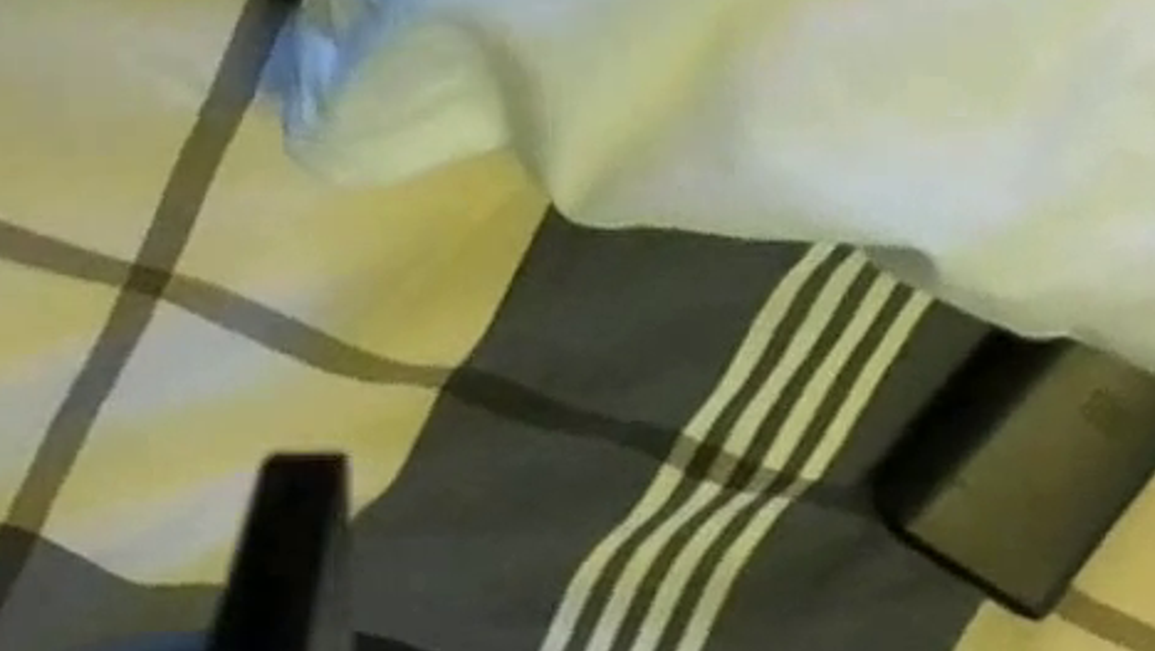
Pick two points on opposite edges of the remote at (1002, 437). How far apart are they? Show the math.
Physical span ≈ 5.6 cm
Opposite edges: (933, 389), (1119, 519)
Span in the image = √((1119 − 933)² + (519 − 389)²) = 227 px
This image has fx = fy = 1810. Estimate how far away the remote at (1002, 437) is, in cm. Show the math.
Distance from the camera = focal length × physical span ÷ span in the image = 1810 × 5.6 ÷ 227 = 44.7 cm
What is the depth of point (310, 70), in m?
0.360
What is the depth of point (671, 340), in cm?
43.2
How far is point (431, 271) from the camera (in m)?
0.423
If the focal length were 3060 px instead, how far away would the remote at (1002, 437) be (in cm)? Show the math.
Distance from the camera = focal length × physical span ÷ span in the image = 3060 × 5.6 ÷ 227 = 75.5 cm
